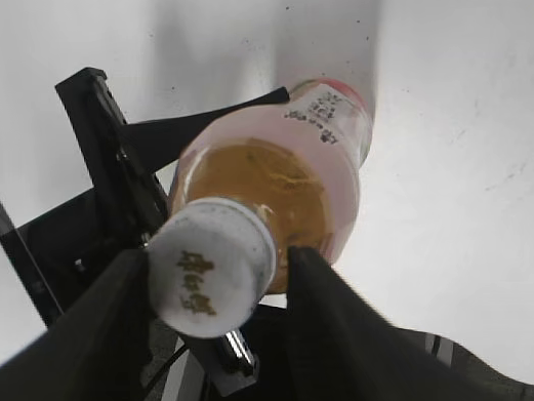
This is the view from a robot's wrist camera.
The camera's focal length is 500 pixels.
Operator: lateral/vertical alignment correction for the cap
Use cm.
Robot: You'd go 0.2 cm left and 1.1 cm up.
